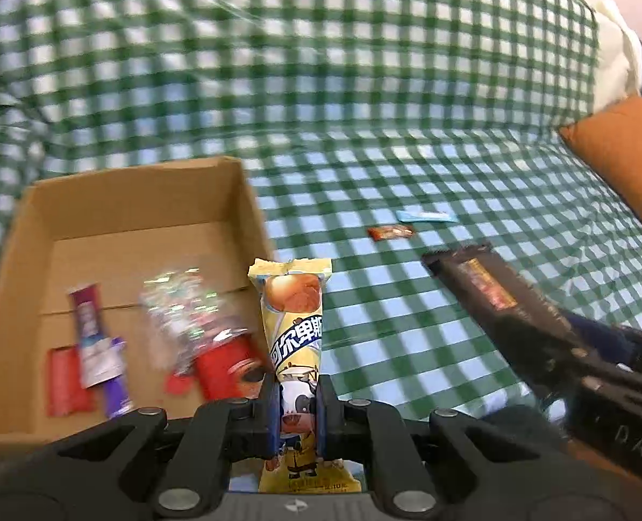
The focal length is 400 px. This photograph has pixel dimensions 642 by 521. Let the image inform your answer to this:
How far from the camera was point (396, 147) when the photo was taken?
799 mm

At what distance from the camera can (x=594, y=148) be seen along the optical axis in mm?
894

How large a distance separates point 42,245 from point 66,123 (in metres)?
0.302

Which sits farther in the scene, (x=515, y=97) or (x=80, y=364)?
(x=515, y=97)

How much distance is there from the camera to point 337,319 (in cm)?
49.4

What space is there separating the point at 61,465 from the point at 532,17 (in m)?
1.122

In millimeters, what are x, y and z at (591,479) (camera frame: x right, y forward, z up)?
(52, 54, -40)

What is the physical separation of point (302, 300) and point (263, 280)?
2.0 centimetres

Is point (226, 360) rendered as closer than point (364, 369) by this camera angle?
Yes

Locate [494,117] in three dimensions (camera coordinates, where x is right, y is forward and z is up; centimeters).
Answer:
(43.1, 87.9, 35.7)

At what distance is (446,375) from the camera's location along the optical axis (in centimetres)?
44.9

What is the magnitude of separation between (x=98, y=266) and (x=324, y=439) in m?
0.465

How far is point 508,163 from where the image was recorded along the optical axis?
831 millimetres

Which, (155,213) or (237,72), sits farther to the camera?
(237,72)

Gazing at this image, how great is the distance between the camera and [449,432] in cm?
8.4

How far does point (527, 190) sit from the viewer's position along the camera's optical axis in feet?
2.525

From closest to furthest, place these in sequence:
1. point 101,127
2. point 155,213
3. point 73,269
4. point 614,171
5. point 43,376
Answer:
point 43,376 → point 73,269 → point 155,213 → point 101,127 → point 614,171

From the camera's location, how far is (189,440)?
0.076m

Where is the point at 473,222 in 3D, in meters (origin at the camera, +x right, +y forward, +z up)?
(0.270, 0.669, 0.069)

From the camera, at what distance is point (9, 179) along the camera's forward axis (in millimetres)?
447

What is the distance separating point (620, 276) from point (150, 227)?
838 millimetres

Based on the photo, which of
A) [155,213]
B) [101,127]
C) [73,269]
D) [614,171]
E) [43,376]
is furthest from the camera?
[614,171]

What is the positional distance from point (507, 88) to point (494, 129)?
11.2cm
